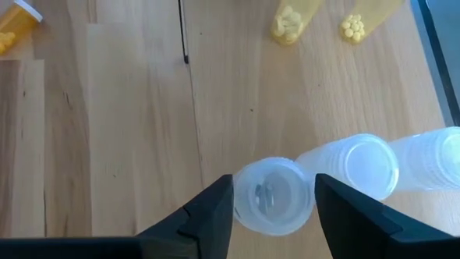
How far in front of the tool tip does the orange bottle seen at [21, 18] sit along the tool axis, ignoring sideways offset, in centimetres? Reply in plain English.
The approach depth from the fingertips to the orange bottle seen at [21, 18] is about 21.0 centimetres.

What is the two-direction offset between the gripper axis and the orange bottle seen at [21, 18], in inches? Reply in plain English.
The sideways and vertical offset from the gripper's axis to the orange bottle seen at [21, 18] is 10.5 inches to the left and 3.3 inches up.

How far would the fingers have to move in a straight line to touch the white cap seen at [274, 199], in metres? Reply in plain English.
The straight-line distance between the gripper tips and the white cap seen at [274, 199] is 0.007 metres.

